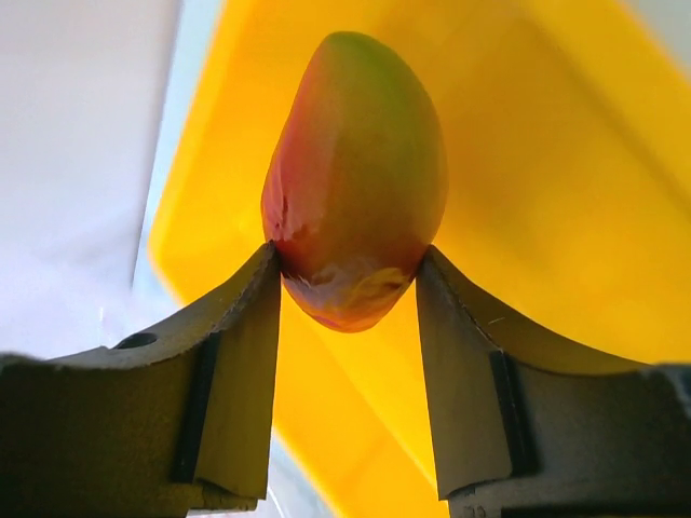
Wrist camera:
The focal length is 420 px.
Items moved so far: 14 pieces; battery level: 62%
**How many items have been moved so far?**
14 pieces

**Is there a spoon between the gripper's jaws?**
No, there is no spoon between the jaws.

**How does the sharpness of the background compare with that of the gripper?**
The background is blurry, while the gripper is clearer.

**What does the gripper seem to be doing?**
Picking up or placing a mango-like fruit

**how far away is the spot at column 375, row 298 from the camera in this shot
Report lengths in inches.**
5.2 inches

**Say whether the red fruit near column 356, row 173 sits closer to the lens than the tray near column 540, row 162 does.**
yes

